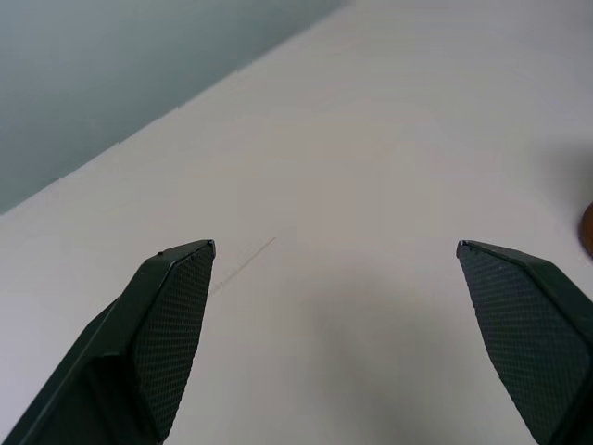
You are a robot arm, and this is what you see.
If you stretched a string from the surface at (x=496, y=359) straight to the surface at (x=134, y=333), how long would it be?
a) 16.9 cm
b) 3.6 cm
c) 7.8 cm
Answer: c
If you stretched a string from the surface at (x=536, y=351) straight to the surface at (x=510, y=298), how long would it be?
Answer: 1.2 cm
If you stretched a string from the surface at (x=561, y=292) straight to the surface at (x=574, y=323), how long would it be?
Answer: 0.8 cm
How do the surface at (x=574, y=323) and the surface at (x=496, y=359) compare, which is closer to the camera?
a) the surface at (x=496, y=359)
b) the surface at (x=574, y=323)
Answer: b
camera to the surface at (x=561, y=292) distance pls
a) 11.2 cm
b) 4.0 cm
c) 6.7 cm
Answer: c
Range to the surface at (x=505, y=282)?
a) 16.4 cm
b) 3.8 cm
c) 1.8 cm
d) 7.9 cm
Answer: d
